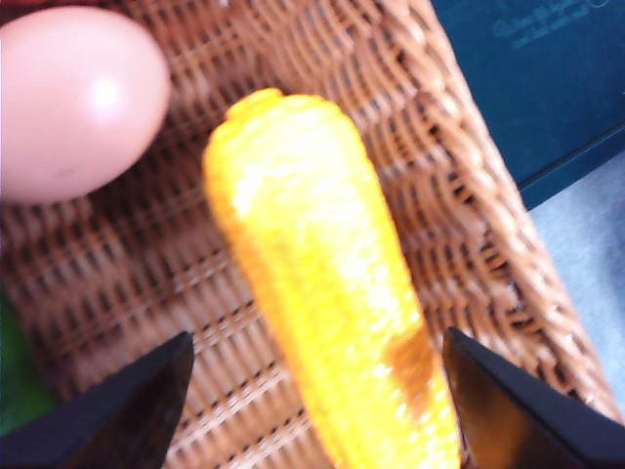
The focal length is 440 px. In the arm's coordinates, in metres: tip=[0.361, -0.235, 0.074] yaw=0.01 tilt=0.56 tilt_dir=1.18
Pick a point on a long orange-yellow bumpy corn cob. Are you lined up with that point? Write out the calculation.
Long orange-yellow bumpy corn cob: pixel (327, 304)
Spot straight below the gripper: (323, 341)
Gap right in the image: about -0.001 m
Gap up in the image: about 0.011 m
Image right, in the arm's axes = (cos(yaw), sin(yaw)) = (cos(0.01), sin(0.01)) = (1.000, 0.010)
Image up, in the arm's axes = (-sin(yaw), cos(yaw)) = (-0.010, 1.000)
Move = gap right * image right + gap up * image up = -0.001 * (1.000, 0.010) + 0.011 * (-0.010, 1.000) = (-0.001, 0.011) m
New position = tip + move = (0.361, -0.235) + (-0.001, 0.011) = (0.360, -0.224) m
Distance to move = sqrt((-0.001)^2 + 0.011^2) = 0.011 m
Lined up (within 0.02 m)? 0.011 < 0.02, so yes
